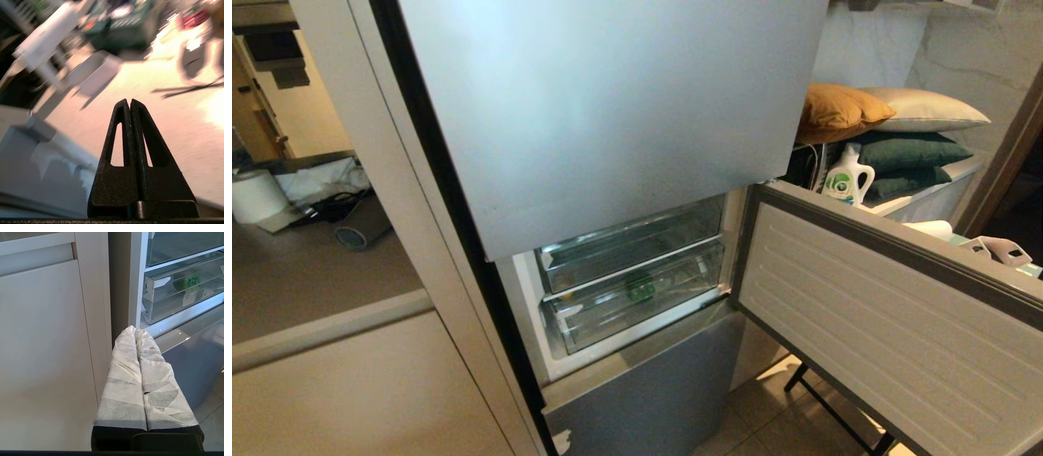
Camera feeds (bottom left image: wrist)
Q: For this image, determine the depth of pixel (56, 409). Roughly is fine. Tell me briefly.
A: Pixel (56, 409) is at a depth of 24 inches.
Q: What distance is the pepper at (187, 281) from the camera at? Roughly is fine. Tell me briefly.
A: The estimated depth of the pepper at (187, 281) from the camera is 24 inches.
Q: Depth estimate for pixel (42, 342), please. Roughly is fine. Tell me briefly.
A: Pixel (42, 342) lies at roughly 18 inches from the camera.
Q: Which object lies further away from the lens, pixel (72, 323) or pixel (53, 440)? Tell me briefly.
A: Between pixel (72, 323) and pixel (53, 440), the one lying at greater depth is pixel (53, 440).
Q: If you measured straight from the pepper at (187, 281) to pixel (203, 278) with a ruler, what would you get? Roughly is fine. Tell me briefly.
A: The pepper at (187, 281) and pixel (203, 278) sit about 3 inches from each other.
Q: Am I right that pixel (25, 284) is closer to the camera than pixel (203, 278), or not? Answer yes or no.
A: yes
Q: how far away is pixel (152, 326) from the camera in this shot
Roughly is fine. Tell me briefly.
A: Measured from the camera, pixel (152, 326) is 24 inches away.
Q: Length of the straight line joining pixel (72, 323) and pixel (53, 440)? Roughly is fine. Tell me briefly.
A: Measured point to point, pixel (72, 323) and pixel (53, 440) are 18 inches apart.
